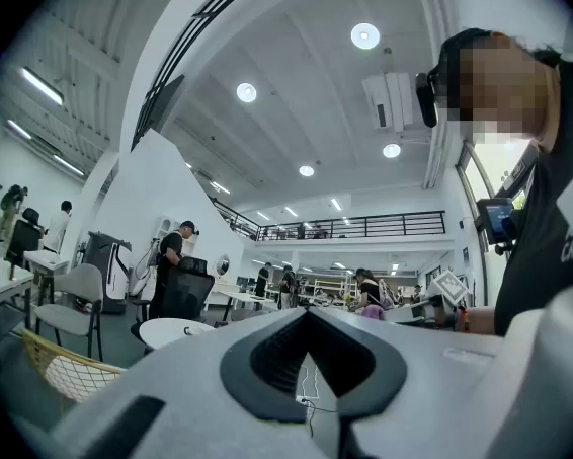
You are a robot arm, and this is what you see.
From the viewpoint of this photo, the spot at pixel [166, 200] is 3.21 m away.
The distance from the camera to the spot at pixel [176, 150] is 3.40 m.
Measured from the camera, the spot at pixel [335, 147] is 5.18 m away.
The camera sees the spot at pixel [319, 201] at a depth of 6.76 m.
